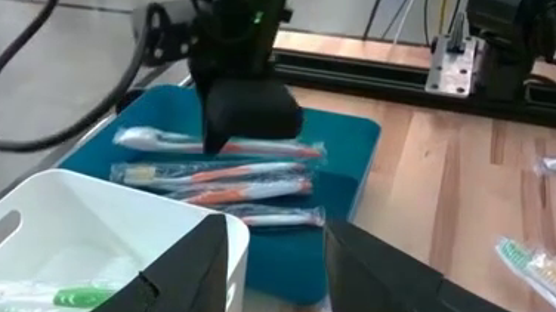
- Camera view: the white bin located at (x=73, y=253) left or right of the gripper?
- The white bin located at (x=73, y=253)? left.
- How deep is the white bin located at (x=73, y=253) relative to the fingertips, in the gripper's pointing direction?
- 26.0 centimeters or so.
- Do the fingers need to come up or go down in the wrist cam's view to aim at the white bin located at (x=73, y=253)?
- In the picture, down.
